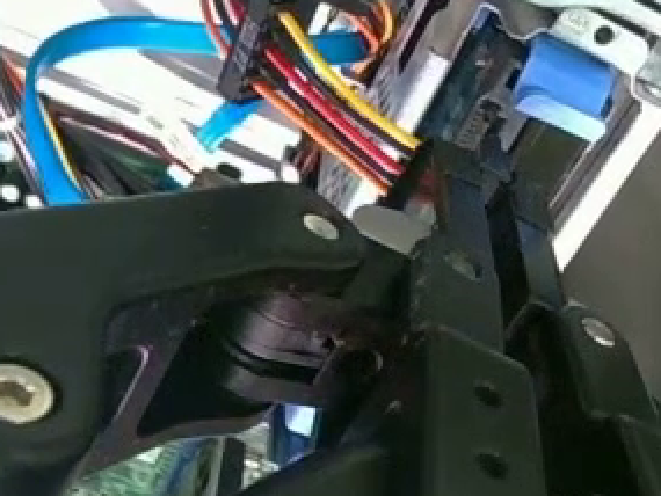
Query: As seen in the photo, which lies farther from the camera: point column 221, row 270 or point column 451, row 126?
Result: point column 451, row 126
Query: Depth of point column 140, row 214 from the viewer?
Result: 3.8 in
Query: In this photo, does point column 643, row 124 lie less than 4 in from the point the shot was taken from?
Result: no
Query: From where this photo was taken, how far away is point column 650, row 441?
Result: 3.7 in
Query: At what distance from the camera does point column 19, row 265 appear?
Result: 3.3 in
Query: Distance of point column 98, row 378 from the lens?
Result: 3.0 in
